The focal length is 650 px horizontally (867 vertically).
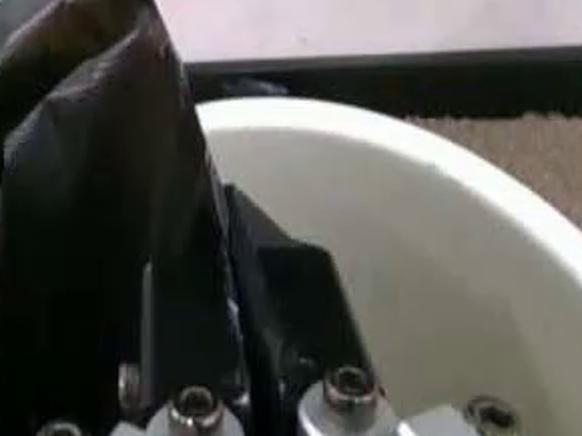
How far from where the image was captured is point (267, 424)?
0.098m

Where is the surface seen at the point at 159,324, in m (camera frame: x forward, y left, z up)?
(0.102, 0.021, -0.013)

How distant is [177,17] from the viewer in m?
0.550

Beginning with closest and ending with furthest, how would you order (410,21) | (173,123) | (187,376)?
(187,376), (173,123), (410,21)

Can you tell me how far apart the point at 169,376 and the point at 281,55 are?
0.493 metres

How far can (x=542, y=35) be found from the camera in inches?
21.62

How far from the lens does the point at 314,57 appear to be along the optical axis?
571 millimetres

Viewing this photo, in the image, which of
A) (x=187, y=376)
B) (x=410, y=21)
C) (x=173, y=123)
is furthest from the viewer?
(x=410, y=21)

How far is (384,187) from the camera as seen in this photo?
0.246 meters

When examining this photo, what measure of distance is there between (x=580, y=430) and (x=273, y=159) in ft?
0.398

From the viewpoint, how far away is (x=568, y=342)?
0.228 meters

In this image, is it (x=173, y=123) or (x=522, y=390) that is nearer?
(x=173, y=123)

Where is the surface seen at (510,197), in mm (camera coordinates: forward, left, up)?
(228, -68, 5)

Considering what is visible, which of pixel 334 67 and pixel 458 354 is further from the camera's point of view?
pixel 334 67

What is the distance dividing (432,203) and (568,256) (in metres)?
0.043

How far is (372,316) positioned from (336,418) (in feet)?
0.627

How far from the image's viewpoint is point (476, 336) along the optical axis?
0.257 m

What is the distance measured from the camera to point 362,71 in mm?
571

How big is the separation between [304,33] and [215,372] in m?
0.480

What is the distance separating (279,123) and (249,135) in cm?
1.2

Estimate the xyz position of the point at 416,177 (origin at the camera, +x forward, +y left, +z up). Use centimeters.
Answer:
(23.9, -4.1, 1.0)

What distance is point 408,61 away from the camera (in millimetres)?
564

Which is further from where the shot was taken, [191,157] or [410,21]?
[410,21]
